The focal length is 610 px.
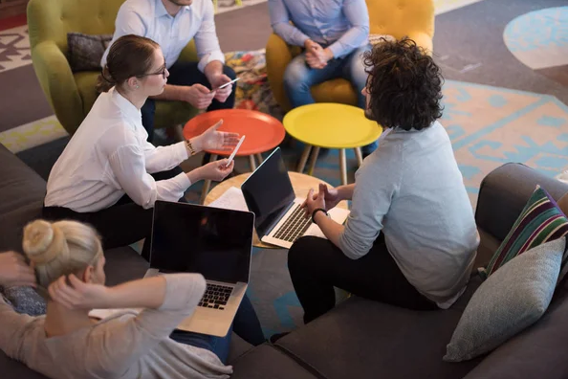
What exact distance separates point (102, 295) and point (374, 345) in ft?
2.92

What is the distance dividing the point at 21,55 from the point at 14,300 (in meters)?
3.49

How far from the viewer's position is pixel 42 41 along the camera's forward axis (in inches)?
130

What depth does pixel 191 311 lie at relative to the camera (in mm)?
1443

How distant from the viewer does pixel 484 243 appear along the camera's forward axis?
7.74 feet

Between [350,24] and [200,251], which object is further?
[350,24]

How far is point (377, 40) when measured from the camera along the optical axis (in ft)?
12.2

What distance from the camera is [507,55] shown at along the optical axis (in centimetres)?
493

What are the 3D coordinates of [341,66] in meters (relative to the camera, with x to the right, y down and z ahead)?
(0.34, -0.72, 3.55)

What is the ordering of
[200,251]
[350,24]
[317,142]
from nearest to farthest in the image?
1. [200,251]
2. [317,142]
3. [350,24]

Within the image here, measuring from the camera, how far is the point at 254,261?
9.07 ft

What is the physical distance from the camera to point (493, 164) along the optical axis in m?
3.49

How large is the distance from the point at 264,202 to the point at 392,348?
708mm

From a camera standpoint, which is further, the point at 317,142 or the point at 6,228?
the point at 317,142

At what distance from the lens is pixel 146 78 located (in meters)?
2.22

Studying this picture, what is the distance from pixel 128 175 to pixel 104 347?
897 millimetres

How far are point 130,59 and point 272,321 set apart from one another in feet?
3.75

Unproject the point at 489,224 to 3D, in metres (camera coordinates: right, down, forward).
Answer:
(0.80, 0.14, 2.38)

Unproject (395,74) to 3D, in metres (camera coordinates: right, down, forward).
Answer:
(0.33, -0.34, 1.78)

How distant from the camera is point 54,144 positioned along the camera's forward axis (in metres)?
3.59

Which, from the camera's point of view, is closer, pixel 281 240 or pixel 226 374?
pixel 226 374

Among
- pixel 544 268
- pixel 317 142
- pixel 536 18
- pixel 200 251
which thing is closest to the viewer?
pixel 544 268

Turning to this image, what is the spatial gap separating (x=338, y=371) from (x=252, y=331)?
41 cm
